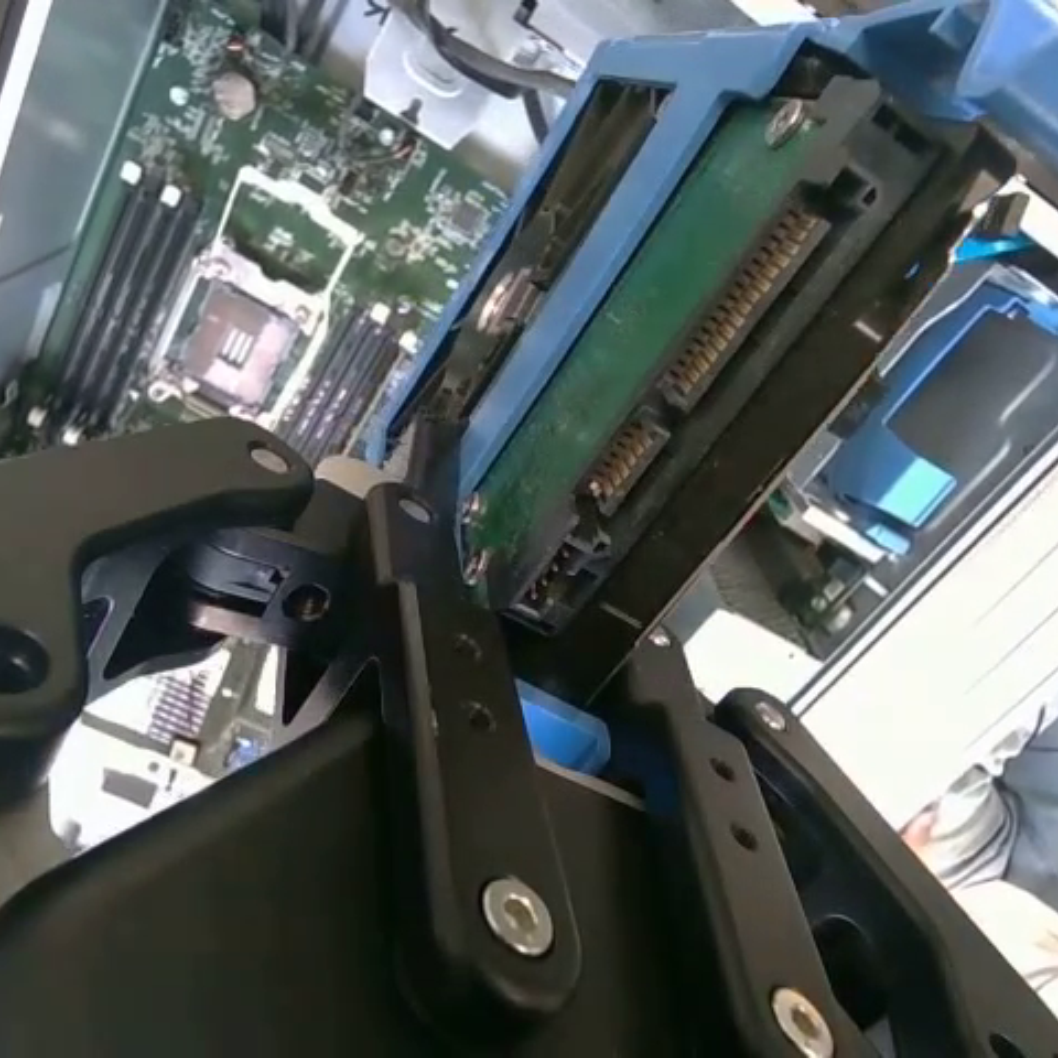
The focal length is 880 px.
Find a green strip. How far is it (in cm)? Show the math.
Position in the image: (741, 177)
Opposite edges: (491, 551), (765, 143)
Size in the image = √((765 - 491)² + (551 - 143)²) = 491 px
True size ≈ 6.2 cm
Distance = focal length · true size / size in the image = 880 · 6.2 / 491 = 11.1 cm
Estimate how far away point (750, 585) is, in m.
0.433
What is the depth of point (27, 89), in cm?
29.9
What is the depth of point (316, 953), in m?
0.064
